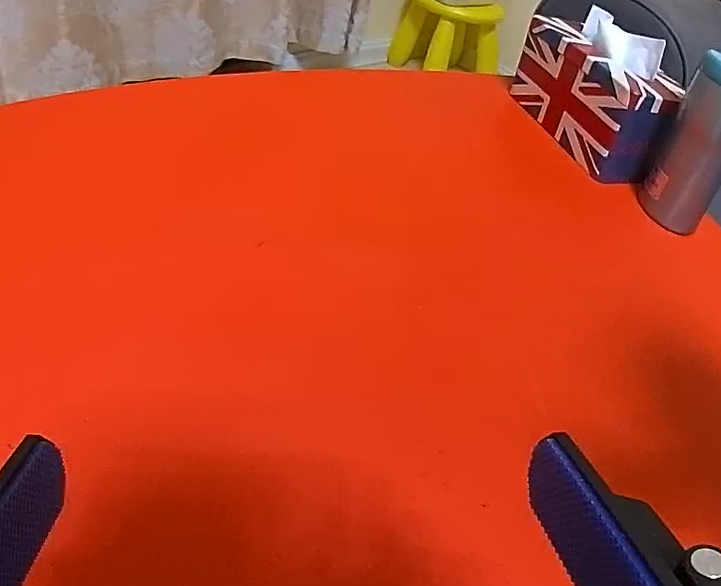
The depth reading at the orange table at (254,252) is 13.4in.
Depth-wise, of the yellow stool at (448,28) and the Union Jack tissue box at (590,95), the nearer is the Union Jack tissue box.
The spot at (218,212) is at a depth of 14.2in.
